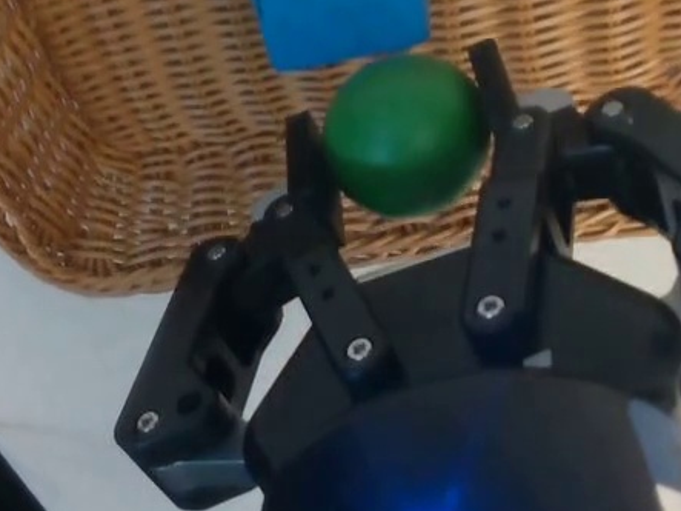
[INFO] measured depth of point (378, 8): 10.8 inches
[INFO] measured depth of point (271, 97): 14.4 inches
[INFO] measured depth of point (77, 96): 14.5 inches
[INFO] measured depth of point (151, 193): 15.1 inches
[INFO] measured depth of point (209, 108): 14.5 inches
[INFO] measured depth of point (60, 407): 21.9 inches
[INFO] depth to point (83, 473): 24.1 inches
